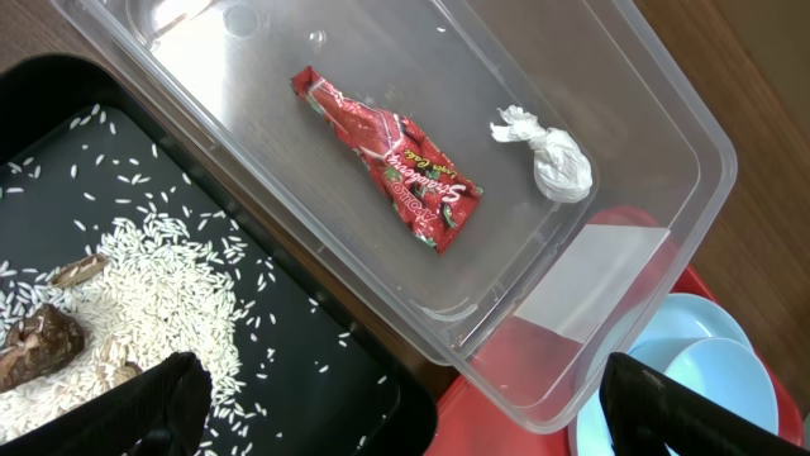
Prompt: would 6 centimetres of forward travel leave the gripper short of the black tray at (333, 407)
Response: yes

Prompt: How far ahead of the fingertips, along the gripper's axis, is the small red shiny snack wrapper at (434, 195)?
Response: About 6.8 inches, forward only.

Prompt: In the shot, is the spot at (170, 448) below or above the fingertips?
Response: In the shot, the spot at (170, 448) is below the fingertips.

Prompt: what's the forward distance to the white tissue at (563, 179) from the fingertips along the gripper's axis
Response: About 7.3 inches, forward only.

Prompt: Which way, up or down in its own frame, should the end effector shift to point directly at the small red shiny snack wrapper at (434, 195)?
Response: To aim directly at the small red shiny snack wrapper at (434, 195), the end effector must shift, in its own frame, down.

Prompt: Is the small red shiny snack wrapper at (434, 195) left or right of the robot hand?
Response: It's right for the small red shiny snack wrapper at (434, 195).

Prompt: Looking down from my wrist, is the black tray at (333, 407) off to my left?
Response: yes

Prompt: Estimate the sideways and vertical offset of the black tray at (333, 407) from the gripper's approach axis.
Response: The sideways and vertical offset from the gripper's axis to the black tray at (333, 407) is 1.7 inches left and 5.3 inches down.

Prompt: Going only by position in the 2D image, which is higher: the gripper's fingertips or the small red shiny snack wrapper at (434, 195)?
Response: The small red shiny snack wrapper at (434, 195) is higher in the 2D image.

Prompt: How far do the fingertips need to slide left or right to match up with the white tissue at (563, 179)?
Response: I'd say 4.1 inches right.

